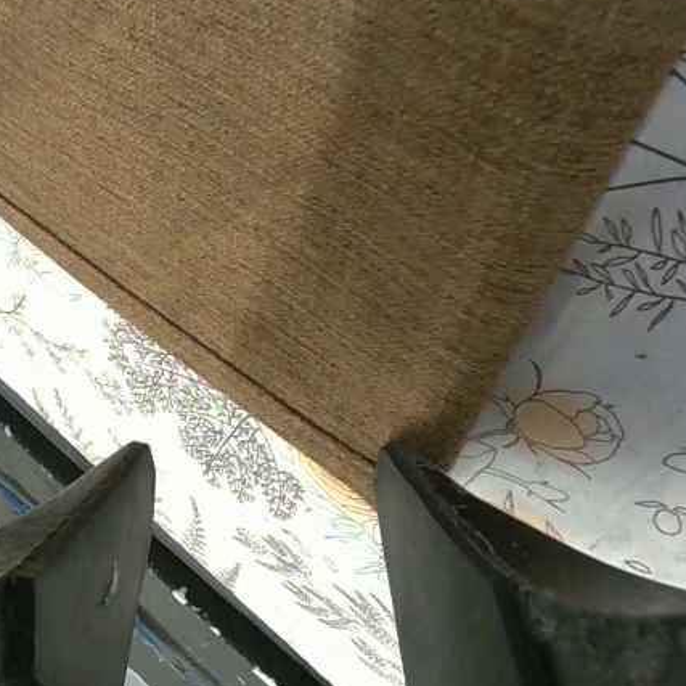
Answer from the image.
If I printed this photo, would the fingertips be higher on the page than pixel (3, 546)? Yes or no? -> Yes.
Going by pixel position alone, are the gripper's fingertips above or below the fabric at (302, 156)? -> Below.
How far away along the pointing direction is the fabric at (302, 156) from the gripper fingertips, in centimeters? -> 3.0cm.
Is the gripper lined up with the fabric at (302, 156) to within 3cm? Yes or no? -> No.
